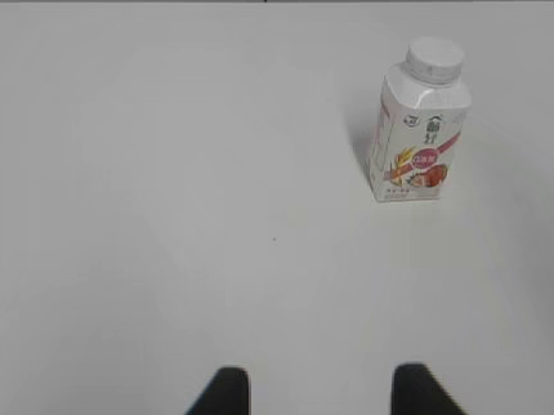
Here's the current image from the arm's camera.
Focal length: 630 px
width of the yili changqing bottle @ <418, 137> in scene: 6 cm
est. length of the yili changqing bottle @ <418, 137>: 12 cm
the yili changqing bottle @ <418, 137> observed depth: 43 cm
